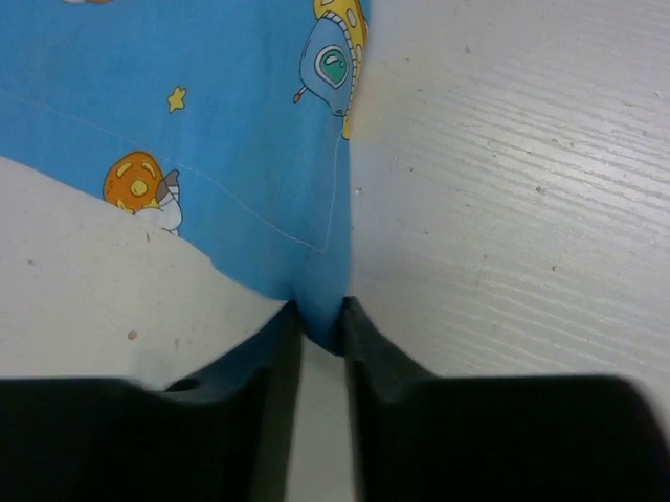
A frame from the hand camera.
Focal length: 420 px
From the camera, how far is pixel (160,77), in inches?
6.7 inches

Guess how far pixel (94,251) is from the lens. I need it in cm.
19.4 centimeters

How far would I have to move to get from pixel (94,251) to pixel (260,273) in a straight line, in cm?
8.9 centimeters

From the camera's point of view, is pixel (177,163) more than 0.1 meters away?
yes

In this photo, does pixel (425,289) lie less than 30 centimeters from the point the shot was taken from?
yes

